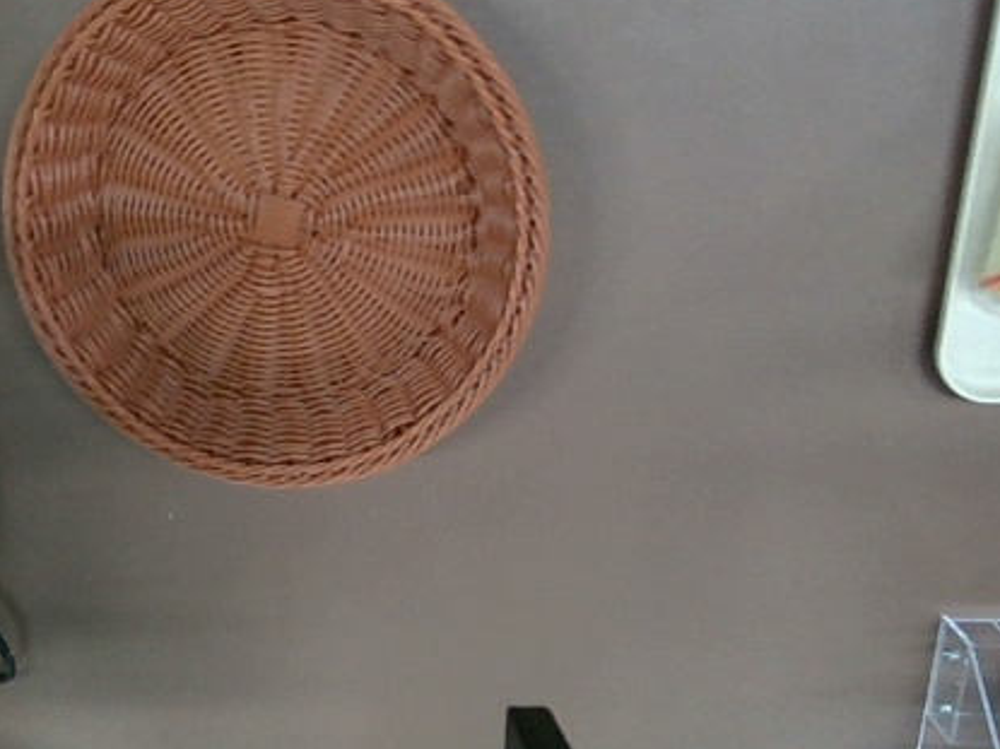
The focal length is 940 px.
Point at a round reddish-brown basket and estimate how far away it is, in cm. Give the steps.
Location: (278, 203)
Endpoints: (6, 211), (545, 211)
Span in pixels = 545 - 6 = 539 px
Actual span ≈ 28.7 cm
Depth = focal length · actual span / span in pixels = 940 · 28.7 / 539 = 50.1 cm
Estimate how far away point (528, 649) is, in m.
0.629
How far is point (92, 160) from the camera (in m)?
0.528
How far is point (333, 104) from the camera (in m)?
0.510
